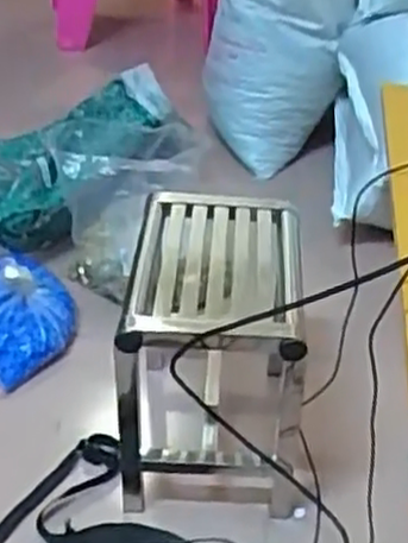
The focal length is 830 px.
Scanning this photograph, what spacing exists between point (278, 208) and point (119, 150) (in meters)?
0.394

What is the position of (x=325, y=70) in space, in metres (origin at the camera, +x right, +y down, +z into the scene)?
(0.248, -0.412, 1.697)

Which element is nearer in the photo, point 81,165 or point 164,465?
point 164,465

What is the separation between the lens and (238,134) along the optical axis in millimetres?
1754

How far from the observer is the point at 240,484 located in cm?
111.1

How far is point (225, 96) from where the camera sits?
67.05 inches

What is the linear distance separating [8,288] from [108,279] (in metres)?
0.168

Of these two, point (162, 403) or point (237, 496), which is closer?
point (237, 496)

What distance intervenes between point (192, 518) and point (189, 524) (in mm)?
10

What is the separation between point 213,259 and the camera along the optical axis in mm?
1209

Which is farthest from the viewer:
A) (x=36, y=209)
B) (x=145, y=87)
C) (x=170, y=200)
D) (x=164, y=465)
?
(x=145, y=87)

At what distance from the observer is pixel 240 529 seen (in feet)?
3.523

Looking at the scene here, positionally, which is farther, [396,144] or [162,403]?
[162,403]

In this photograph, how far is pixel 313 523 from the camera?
41.73 inches

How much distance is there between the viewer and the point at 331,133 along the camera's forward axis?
1.761 meters

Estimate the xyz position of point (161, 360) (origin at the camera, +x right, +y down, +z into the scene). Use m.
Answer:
(-0.066, 0.140, 1.314)

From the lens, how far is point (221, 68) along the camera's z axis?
169.1 centimetres

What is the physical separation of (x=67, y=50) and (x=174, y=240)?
142.1 cm

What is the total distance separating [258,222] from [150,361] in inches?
12.25

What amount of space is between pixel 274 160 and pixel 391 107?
72.7 centimetres

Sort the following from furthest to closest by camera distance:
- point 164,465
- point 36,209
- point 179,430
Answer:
point 36,209 > point 179,430 > point 164,465

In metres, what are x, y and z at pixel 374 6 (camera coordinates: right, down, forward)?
(0.354, -0.553, 1.721)

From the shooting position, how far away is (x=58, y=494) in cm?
112.9
